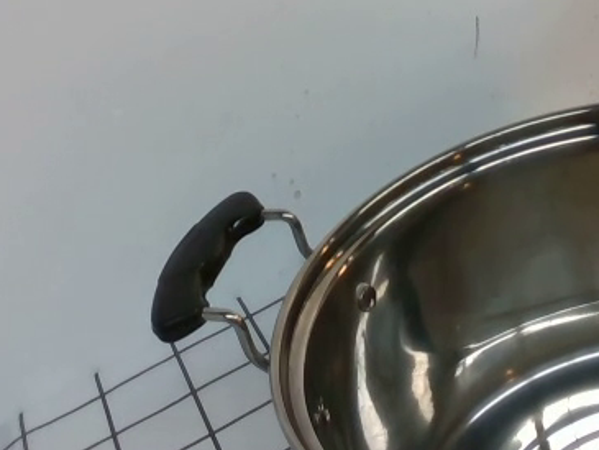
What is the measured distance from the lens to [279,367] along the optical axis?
1.192 feet

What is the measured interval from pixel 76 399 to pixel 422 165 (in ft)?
0.97

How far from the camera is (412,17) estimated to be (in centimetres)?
60.9

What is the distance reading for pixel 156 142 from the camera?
583 millimetres

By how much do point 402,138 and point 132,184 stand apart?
0.584 feet

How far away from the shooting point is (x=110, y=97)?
56.1 cm

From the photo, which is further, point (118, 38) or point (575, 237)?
point (118, 38)

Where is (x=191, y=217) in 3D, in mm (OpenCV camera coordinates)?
(-67, -5, 613)

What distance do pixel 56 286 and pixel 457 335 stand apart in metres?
0.26

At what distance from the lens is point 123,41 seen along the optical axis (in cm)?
55.0

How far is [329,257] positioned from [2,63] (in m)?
0.23

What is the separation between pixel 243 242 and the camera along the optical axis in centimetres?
63.6

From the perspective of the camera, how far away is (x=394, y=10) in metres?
0.60

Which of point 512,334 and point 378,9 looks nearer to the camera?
point 512,334

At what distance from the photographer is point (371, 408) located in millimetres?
425

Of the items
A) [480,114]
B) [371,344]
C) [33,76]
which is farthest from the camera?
[480,114]

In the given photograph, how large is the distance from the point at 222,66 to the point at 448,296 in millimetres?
207

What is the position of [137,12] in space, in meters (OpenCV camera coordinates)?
(-0.089, -0.117, 0.545)

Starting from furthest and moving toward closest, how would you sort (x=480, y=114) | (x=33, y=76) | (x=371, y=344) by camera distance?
(x=480, y=114), (x=33, y=76), (x=371, y=344)

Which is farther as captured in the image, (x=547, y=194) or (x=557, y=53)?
(x=557, y=53)

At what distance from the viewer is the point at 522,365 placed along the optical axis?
0.48 meters

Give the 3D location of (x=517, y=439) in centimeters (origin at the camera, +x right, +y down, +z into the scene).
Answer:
(10.2, 10.0, 46.2)

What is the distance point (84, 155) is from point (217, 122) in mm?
79
